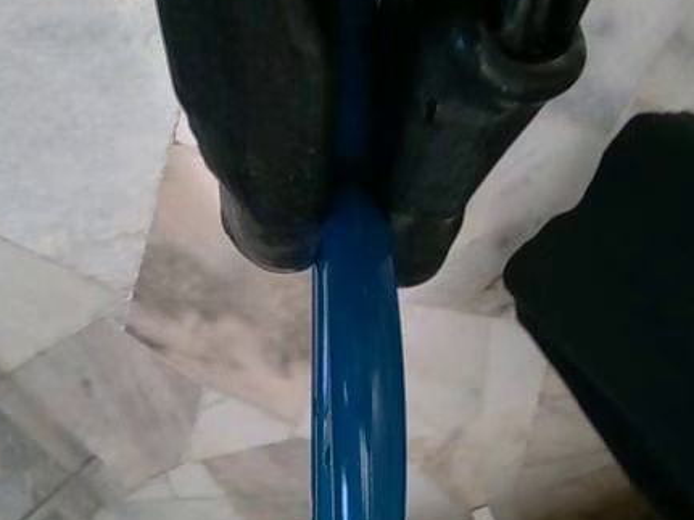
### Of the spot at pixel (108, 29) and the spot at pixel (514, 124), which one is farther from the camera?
That's the spot at pixel (108, 29).

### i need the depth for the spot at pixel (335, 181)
It's 3.2 in away.

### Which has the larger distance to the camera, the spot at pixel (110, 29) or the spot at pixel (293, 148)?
The spot at pixel (110, 29) is more distant.

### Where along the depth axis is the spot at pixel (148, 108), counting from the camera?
30.8 in or so.

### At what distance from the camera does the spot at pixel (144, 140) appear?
I'd say 31.6 in.

